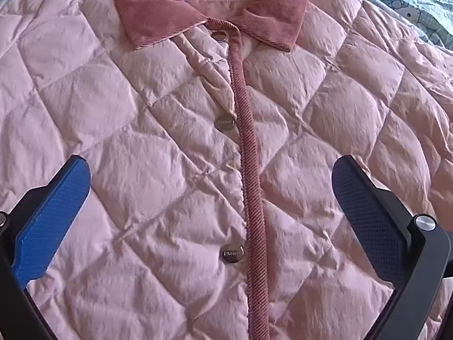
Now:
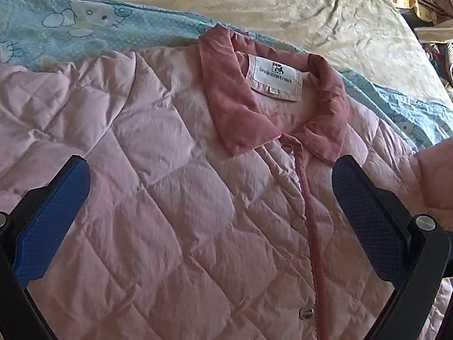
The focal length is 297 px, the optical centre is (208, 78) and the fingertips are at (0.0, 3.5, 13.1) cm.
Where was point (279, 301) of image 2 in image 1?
[177, 228]
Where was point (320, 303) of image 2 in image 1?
[254, 238]
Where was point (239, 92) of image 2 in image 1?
out of view
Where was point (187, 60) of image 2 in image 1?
out of view
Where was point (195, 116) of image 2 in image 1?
[101, 15]
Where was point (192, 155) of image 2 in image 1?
[93, 54]
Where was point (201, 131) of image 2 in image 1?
[107, 29]
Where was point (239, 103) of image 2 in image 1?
out of view
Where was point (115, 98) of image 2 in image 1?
[24, 17]
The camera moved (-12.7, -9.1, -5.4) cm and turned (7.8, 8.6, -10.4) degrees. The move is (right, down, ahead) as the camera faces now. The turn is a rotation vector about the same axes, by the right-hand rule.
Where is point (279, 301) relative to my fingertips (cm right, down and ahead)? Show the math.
In image 1: (177, 228)
Lens distortion: too large to triangulate
Estimated depth ≈ 21.0 cm
Right of the camera ≈ 6.5 cm
Down from the camera ≈ 20.6 cm
Offset = (right, down, depth) - fingertips = (6.5, 20.6, 21.0) - (0.0, 3.5, 13.1) = (6.5, 17.1, 7.9) cm
Between the fingers? no
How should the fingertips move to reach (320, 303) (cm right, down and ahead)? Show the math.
In image 1: (254, 238)
Lens distortion: too large to triangulate
Estimated depth ≈ 21.6 cm
Right of the camera ≈ 11.1 cm
Down from the camera ≈ 22.4 cm
Offset = (right, down, depth) - fingertips = (11.1, 22.4, 21.6) - (0.0, 3.5, 13.1) = (11.1, 18.9, 8.5) cm
Between the fingers? no
